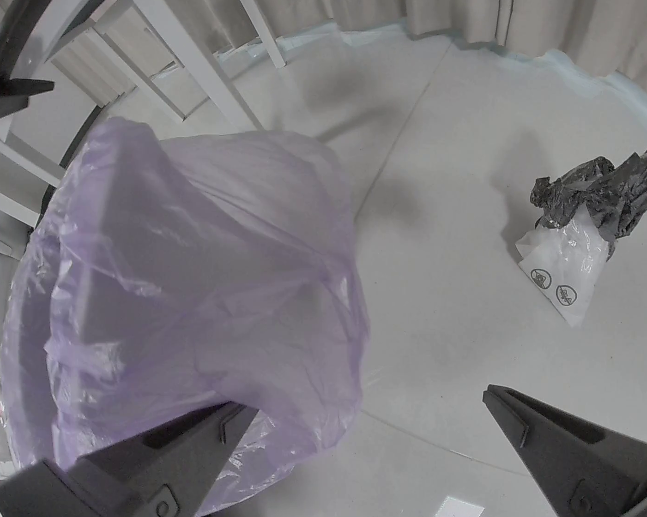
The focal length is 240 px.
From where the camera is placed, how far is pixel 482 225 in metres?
0.24

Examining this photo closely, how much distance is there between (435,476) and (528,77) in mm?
647

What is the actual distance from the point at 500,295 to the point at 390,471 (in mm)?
225

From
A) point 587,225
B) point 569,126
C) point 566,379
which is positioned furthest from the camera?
point 569,126

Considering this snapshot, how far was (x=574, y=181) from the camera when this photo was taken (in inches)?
5.08

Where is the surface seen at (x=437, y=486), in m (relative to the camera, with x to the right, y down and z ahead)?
(0.107, 0.237, 0.165)

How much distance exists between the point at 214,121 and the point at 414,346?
647 mm

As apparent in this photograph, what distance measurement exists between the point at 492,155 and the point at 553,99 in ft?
0.70

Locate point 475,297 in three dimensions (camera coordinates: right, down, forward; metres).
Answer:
(0.160, 0.040, 0.219)

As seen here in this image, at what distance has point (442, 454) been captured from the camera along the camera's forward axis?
177 mm

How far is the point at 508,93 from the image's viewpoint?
0.939ft

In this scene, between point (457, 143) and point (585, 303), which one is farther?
point (457, 143)

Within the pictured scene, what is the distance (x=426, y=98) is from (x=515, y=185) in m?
0.21

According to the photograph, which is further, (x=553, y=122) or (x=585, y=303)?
(x=553, y=122)

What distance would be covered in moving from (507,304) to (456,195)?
0.480 ft

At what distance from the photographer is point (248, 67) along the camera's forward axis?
0.60 m

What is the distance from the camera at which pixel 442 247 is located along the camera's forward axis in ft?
0.82

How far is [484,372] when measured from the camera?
0.625ft

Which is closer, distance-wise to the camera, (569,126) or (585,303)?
(585,303)

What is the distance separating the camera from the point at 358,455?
0.21m

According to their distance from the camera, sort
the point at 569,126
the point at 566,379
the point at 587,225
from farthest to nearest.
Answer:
the point at 569,126, the point at 566,379, the point at 587,225

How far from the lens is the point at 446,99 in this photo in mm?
321

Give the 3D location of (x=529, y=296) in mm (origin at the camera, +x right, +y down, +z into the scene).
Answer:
(218, 39, 194)
